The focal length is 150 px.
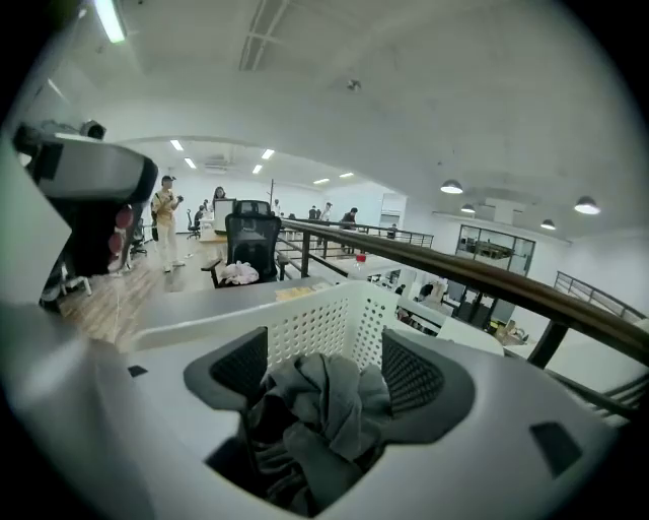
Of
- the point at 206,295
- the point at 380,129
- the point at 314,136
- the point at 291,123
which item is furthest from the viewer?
the point at 380,129

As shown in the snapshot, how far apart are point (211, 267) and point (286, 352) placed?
3.453 ft

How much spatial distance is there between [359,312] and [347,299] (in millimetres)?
50

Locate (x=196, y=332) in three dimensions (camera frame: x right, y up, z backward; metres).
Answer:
(-0.140, -0.081, -0.123)

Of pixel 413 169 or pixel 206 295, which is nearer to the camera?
pixel 206 295

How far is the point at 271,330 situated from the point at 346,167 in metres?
3.335

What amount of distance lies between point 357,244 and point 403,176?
13.608 ft

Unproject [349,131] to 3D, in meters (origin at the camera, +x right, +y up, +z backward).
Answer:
(0.436, 2.452, -2.467)

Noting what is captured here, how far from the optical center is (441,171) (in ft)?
11.598

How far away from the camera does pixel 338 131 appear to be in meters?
2.385

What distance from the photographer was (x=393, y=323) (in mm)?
247

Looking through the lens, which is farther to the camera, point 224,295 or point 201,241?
point 201,241

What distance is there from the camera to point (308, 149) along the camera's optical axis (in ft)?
7.707

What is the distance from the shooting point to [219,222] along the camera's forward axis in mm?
1729

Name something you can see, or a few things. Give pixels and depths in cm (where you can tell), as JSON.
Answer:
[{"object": "basket wall", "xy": [303, 319], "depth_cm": 21.8}, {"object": "bunched grey cloth", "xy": [326, 406]}]

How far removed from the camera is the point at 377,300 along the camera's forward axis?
0.273 m

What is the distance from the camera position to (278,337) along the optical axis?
19.2cm

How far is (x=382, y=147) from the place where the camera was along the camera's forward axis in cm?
294.4
